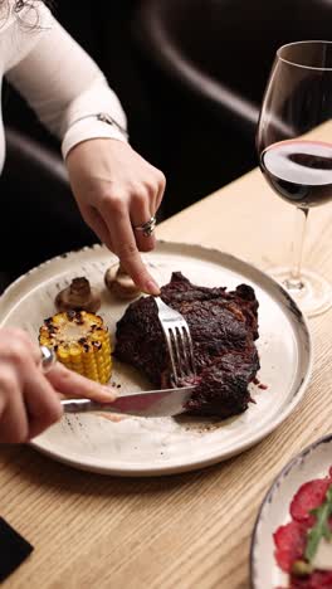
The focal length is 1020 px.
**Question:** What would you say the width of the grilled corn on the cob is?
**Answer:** Something like 60mm.

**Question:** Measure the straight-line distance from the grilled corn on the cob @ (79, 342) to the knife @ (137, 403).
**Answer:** Straight line: 103mm.

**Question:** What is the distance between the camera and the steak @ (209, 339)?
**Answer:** I'd estimate 1035mm.

